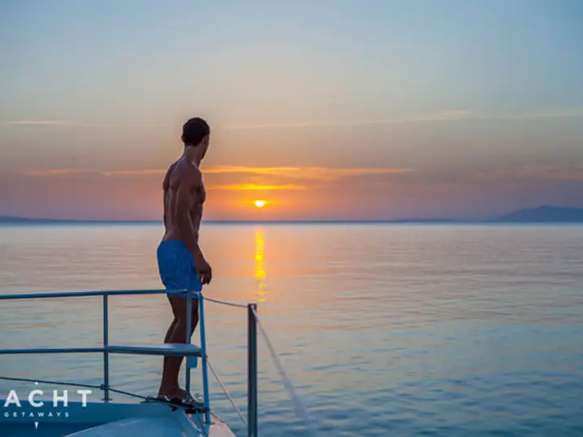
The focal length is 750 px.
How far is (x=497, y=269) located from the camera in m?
43.3

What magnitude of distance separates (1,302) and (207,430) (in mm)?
23217

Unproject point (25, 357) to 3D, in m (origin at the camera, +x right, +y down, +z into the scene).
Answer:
(-5.34, 2.79, 15.09)

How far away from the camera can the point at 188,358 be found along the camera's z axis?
4.53m

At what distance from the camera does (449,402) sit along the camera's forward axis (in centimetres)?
1105

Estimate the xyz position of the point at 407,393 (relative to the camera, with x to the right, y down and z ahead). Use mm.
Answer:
(1790, 2718, 11558)

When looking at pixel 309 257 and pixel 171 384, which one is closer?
pixel 171 384

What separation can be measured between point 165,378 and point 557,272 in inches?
1521

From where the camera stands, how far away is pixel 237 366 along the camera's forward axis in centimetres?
1354

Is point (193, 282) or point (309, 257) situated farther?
point (309, 257)

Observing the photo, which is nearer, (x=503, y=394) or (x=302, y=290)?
(x=503, y=394)

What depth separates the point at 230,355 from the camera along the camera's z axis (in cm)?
1475

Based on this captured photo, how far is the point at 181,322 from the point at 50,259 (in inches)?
1983

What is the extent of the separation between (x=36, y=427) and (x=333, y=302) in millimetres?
21098

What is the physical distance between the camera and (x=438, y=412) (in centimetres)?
1047

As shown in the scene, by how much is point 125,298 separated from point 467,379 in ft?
56.2

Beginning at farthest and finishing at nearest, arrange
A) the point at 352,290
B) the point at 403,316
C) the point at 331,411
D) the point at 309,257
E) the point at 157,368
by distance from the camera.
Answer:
the point at 309,257, the point at 352,290, the point at 403,316, the point at 157,368, the point at 331,411

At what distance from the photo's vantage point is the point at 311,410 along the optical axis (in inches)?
410

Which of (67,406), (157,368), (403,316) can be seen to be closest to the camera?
(67,406)

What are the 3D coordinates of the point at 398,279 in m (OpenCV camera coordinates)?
(5.15, 2.91, 35.79)

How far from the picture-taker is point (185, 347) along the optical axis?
14.4 feet

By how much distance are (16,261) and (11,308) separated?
29103 millimetres

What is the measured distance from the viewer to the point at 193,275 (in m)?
4.98
